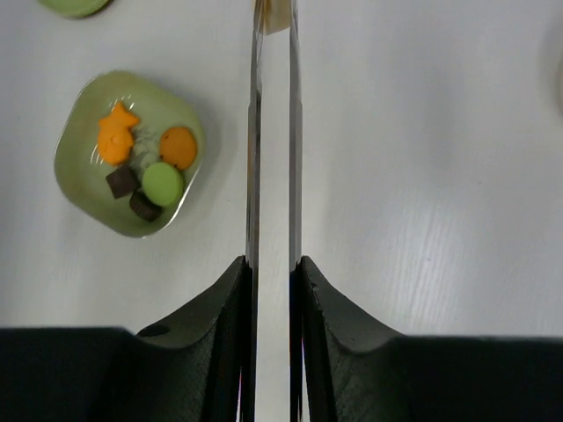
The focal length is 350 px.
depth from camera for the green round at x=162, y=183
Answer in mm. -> Estimated at 341 mm.
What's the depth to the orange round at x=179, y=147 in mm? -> About 341 mm.
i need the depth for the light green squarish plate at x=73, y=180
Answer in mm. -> That's 348 mm.
